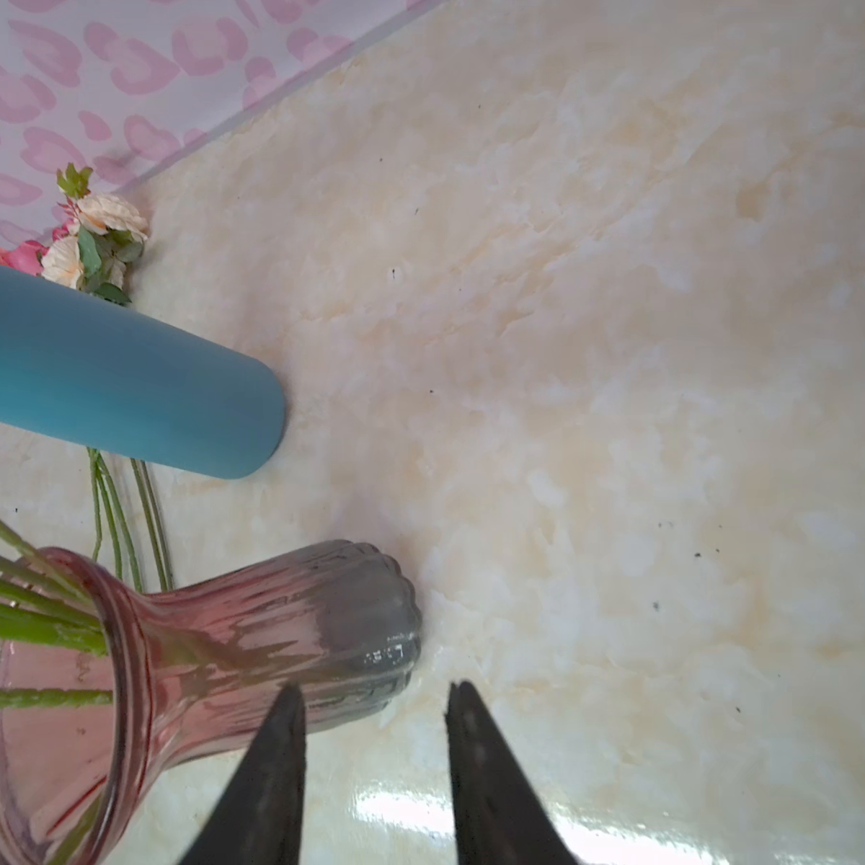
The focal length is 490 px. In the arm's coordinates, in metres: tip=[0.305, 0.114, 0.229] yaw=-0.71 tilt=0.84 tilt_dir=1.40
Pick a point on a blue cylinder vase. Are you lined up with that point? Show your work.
Blue cylinder vase: pixel (28, 352)
Where the gripper would land if lowered vertically: (557, 605)
Gap right in the picture ≈ -0.207 m
Gap up in the picture ≈ 0.119 m
Picture right, in the arm's axes = (cos(yaw), sin(yaw)) = (cos(-0.71), sin(-0.71)) = (0.758, -0.652)
Picture up, in the arm's axes = (-sin(yaw), cos(yaw)) = (0.652, 0.758)
Move = gap right × picture right + gap up × picture up = -0.207 × (0.758, -0.652) + 0.119 × (0.652, 0.758) = (-0.079, 0.225) m
Target = tip + move = (0.305, 0.114) + (-0.079, 0.225) = (0.226, 0.339) m
Distance to move = √((-0.079)² + 0.225²) = 0.238 m
Lined up (within 0.02 m)? 0.238 ≥ 0.02, so no
